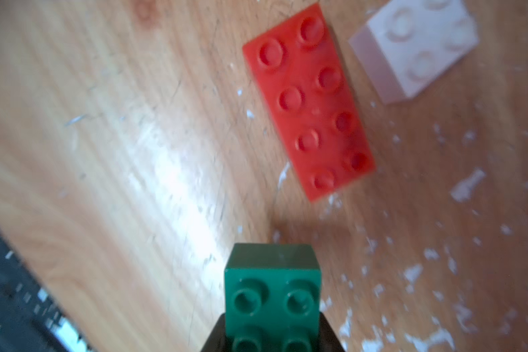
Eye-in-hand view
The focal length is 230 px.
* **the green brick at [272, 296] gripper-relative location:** Left 0 inches, up 1 inch, back 0 inches
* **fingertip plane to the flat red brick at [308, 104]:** 1 inch
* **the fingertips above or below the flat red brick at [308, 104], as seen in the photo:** Below
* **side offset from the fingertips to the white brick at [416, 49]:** Right 2 inches
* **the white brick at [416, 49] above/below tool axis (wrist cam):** Up 4 inches
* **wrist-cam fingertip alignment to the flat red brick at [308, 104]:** Right 1 inch, up 3 inches
